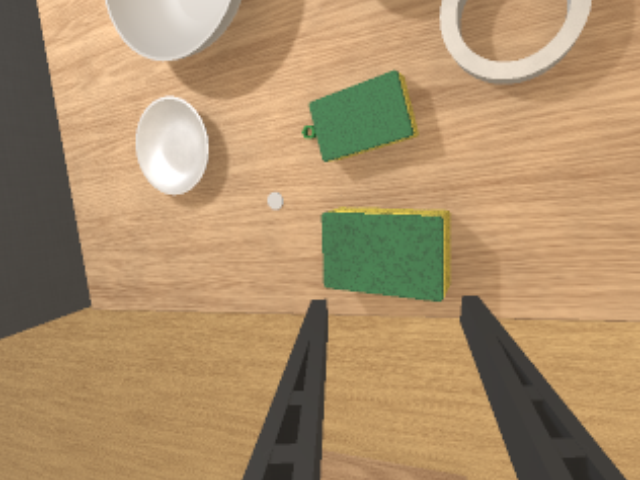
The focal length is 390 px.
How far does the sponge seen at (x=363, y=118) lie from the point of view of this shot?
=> 32.2 cm
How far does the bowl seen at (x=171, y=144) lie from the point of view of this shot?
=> 45.6 cm
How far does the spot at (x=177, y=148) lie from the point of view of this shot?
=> 45.3 cm
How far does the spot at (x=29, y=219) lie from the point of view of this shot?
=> 58.1 cm
